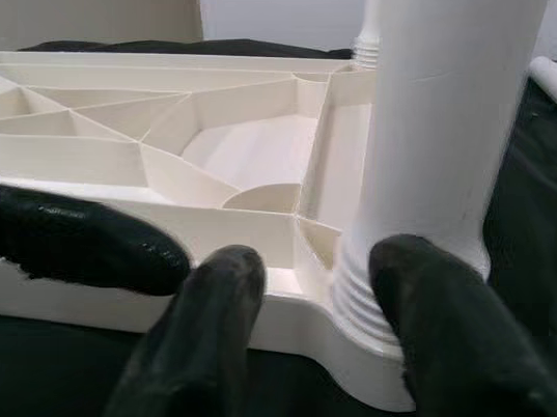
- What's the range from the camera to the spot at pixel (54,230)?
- 4.1 inches
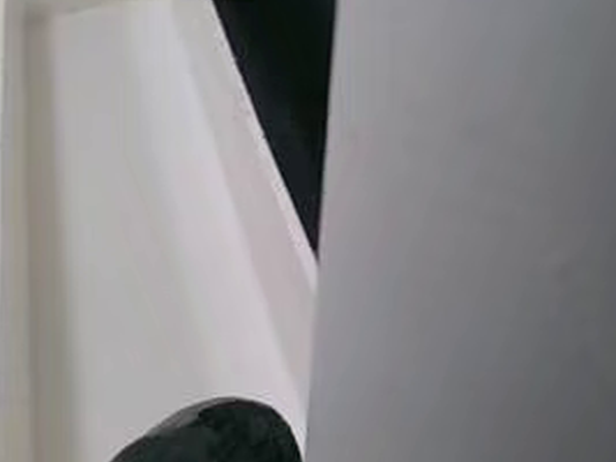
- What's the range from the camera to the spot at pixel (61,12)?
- 12.8 inches
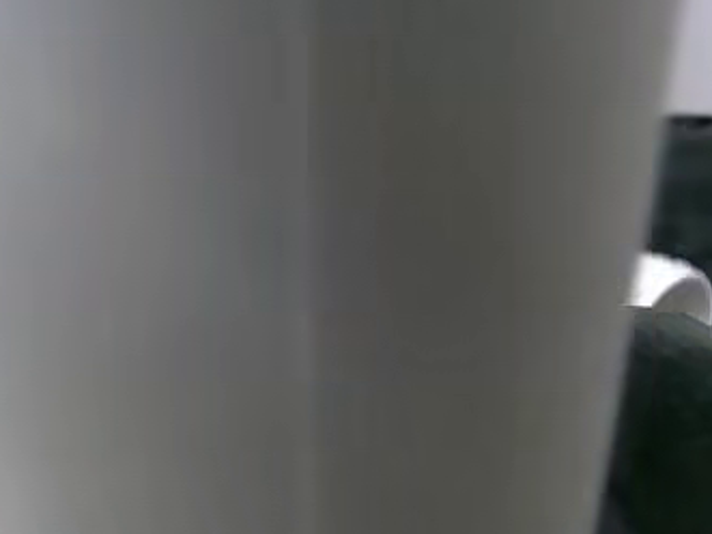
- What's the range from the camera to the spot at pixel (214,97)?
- 1.7 inches
